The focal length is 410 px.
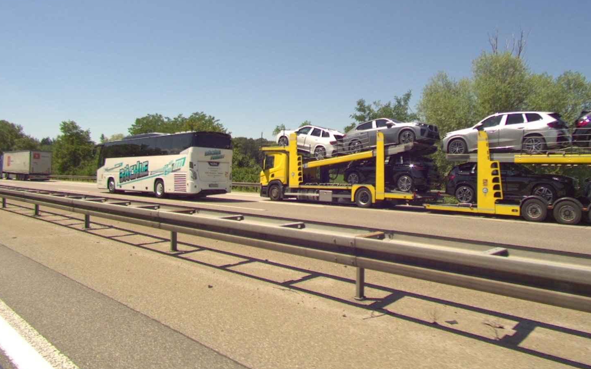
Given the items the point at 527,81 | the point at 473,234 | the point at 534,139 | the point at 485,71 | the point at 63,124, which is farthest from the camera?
the point at 63,124

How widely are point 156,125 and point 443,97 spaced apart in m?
48.9

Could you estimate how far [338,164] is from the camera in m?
21.5

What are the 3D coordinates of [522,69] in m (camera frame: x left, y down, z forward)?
(-14.59, -7.17, 25.47)

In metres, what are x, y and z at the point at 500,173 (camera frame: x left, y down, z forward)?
(-7.41, -0.37, 14.55)

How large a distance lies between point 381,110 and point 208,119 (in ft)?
100

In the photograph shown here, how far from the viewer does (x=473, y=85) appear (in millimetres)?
30021

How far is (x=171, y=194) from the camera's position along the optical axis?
21.4m

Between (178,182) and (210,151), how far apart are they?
3.17 meters

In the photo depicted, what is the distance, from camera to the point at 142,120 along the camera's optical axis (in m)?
61.4

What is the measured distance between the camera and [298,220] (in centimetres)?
1266

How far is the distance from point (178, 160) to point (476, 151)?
14.1 m

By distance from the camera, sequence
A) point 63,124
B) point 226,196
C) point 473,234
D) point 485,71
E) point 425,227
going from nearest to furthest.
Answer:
point 473,234 < point 425,227 < point 226,196 < point 485,71 < point 63,124

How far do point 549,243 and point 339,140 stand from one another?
11.8 meters

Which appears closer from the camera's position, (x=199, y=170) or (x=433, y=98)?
(x=199, y=170)

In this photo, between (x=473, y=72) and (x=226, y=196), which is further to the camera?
(x=473, y=72)

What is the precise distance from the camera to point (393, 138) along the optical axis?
17.9m

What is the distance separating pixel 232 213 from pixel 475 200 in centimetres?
903

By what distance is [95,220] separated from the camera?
39.1 ft

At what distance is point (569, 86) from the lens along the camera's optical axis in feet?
75.2

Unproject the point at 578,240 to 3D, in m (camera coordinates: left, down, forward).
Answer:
(-6.40, 1.23, 9.13)

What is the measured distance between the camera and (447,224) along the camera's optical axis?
12.3 m

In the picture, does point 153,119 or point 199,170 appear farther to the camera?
point 153,119
